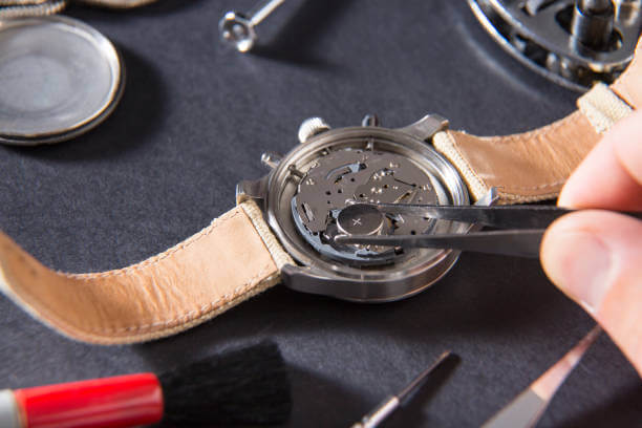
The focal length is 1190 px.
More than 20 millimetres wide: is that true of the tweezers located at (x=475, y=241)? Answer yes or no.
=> No.
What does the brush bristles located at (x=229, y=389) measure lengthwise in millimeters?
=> 24 millimetres.
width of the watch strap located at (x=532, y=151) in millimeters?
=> 16 millimetres.
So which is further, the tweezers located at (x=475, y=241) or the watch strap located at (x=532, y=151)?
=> The watch strap.
